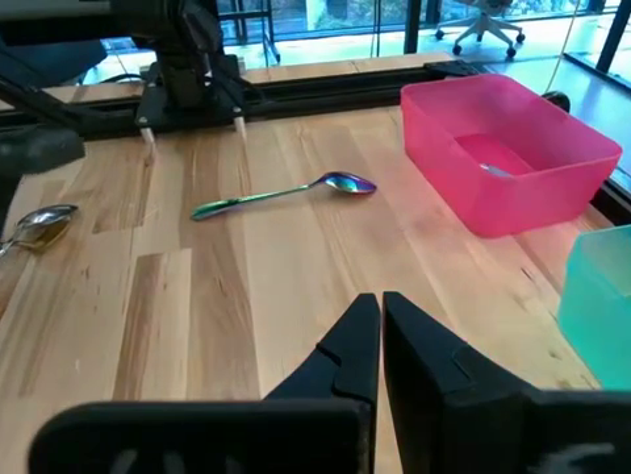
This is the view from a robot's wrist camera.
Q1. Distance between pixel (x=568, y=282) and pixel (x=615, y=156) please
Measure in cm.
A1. 12.7

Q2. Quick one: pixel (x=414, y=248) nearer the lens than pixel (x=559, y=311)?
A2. No

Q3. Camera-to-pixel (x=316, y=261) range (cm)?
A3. 34.5

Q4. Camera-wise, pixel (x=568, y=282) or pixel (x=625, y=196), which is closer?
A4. pixel (x=568, y=282)

